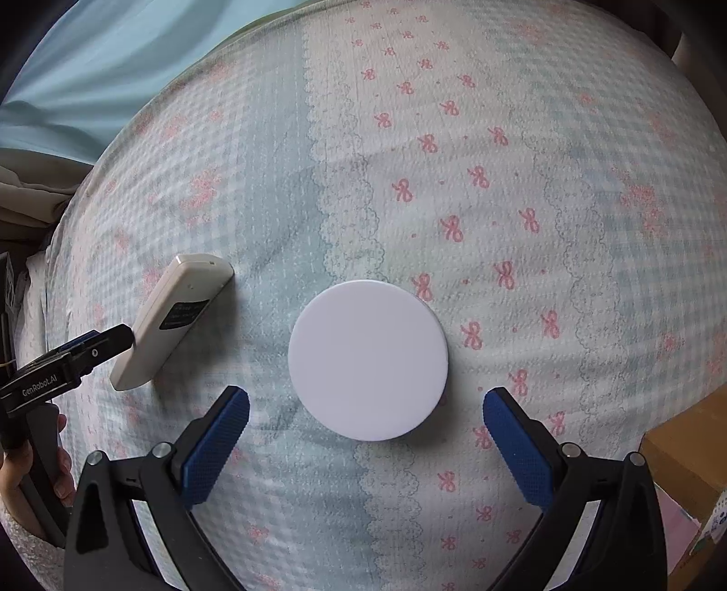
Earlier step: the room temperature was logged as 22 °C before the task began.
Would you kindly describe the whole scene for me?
A gripper with blue pads reaches over a pale quilted cloth patterned with checks, lace-like bands and pink bows. A plain round object lies near the middle, with a pale elongated device to its left. Part of another gripper and a hand show at the left edge, and a brown cardboard-like box sits at the lower right.
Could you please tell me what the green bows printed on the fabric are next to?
The bows are pink, not green.
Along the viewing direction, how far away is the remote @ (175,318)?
It's roughly 6.7 inches from the lens.
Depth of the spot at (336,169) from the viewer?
Maybe 6.5 inches.
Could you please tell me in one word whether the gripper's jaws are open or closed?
Open.
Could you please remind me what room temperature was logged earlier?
The room temperature was logged as 22 °C.
